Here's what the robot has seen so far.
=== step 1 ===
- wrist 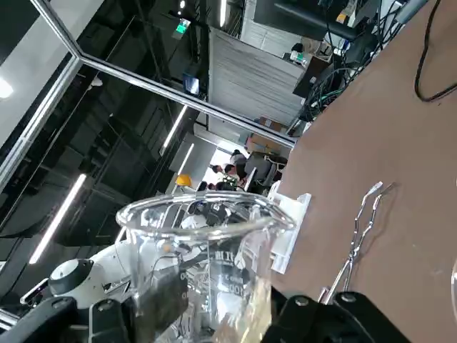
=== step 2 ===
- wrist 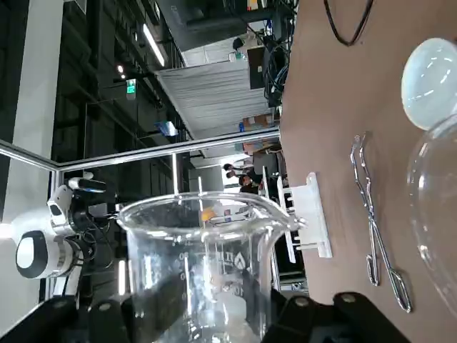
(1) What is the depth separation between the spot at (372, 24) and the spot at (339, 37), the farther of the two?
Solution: ~9.8 cm.
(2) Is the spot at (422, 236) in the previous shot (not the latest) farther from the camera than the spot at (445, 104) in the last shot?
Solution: Yep.
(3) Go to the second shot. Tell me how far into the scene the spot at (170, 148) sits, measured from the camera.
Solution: ~134.0 cm.
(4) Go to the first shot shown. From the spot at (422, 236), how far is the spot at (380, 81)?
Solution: ~41.3 cm.
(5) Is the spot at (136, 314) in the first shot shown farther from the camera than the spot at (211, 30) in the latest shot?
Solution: Nope.
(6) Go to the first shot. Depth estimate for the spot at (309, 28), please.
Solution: ~106.8 cm.
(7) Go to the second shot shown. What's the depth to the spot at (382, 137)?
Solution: ~34.0 cm.
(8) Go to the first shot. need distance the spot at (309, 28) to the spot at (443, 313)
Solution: ~108.3 cm.
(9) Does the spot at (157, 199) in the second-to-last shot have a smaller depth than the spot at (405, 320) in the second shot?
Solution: Yep.
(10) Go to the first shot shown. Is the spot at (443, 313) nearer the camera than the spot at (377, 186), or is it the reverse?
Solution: The spot at (443, 313).
